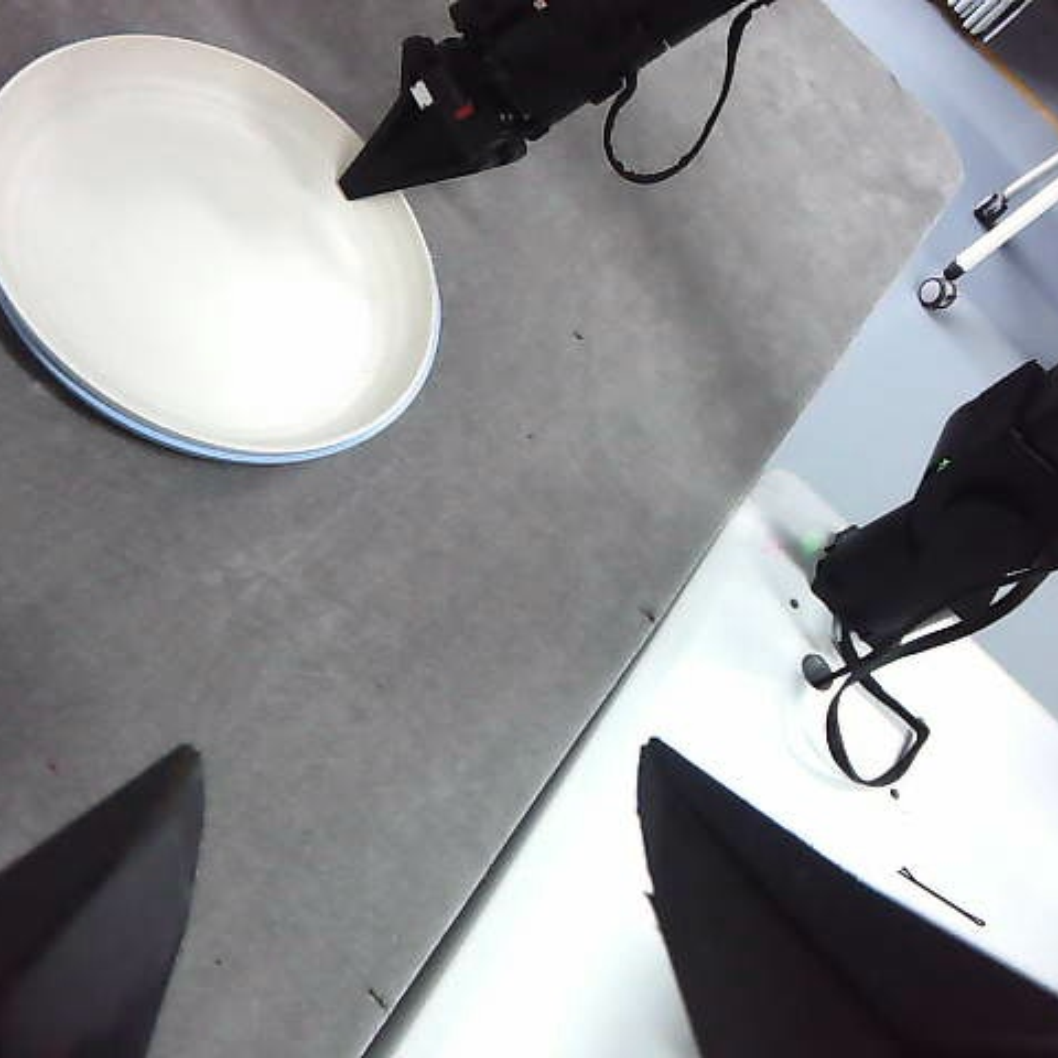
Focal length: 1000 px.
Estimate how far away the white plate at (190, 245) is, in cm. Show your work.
Physical size ≈ 21.1 cm
Opposite edges: (49, 52), (349, 448)
Size in pixels = √((349 - 49)² + (448 - 52)²) = 497 px
Depth = focal length × physical size / size in pixels = 1000 × 21.1 / 497 = 42.5 cm
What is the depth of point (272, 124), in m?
0.495
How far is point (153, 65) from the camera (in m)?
0.465
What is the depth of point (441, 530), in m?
0.456
